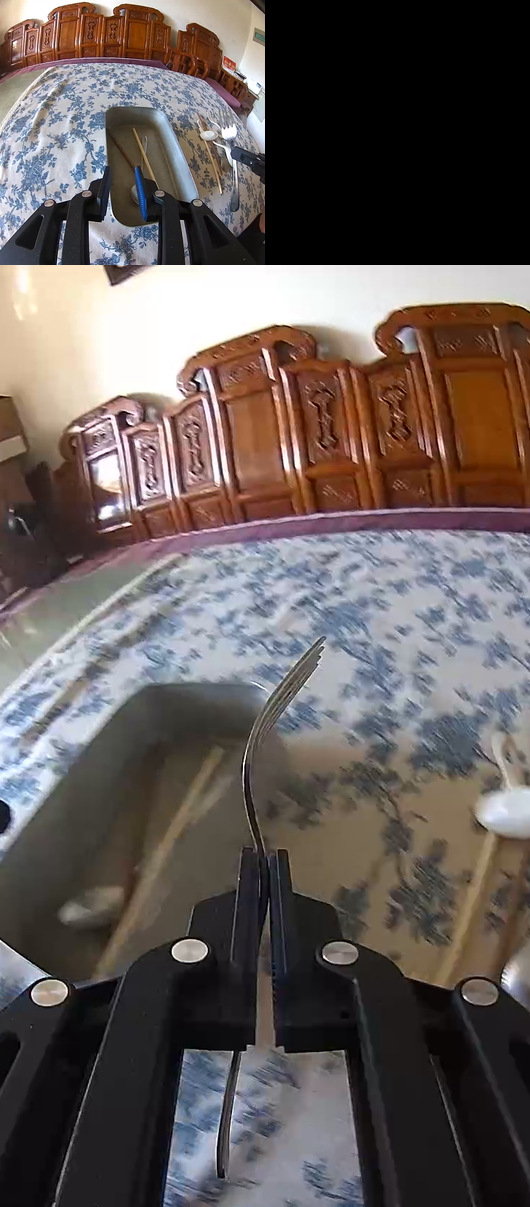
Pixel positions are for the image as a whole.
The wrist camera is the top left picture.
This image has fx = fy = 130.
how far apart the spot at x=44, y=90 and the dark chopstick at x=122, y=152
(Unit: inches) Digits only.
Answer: 15
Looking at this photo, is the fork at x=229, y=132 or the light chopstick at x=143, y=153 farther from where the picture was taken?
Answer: light chopstick
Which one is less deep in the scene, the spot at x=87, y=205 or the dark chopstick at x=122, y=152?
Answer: spot at x=87, y=205
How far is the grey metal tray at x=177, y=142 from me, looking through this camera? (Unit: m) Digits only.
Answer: 0.21
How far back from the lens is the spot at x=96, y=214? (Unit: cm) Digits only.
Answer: 6
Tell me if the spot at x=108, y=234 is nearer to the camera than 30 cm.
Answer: yes
